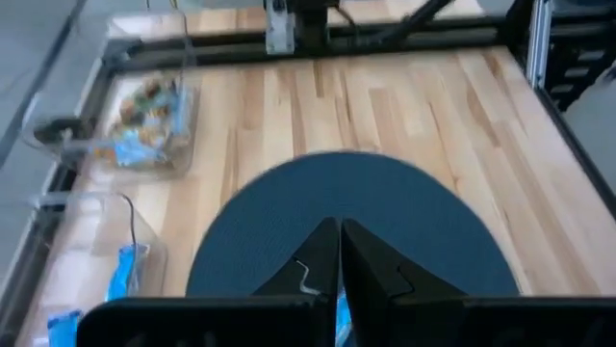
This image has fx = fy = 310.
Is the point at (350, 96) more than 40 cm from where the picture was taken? Yes
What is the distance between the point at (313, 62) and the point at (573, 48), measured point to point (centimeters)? Roughly 48.5 cm.
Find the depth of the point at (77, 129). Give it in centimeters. Roughly 46.4 cm.
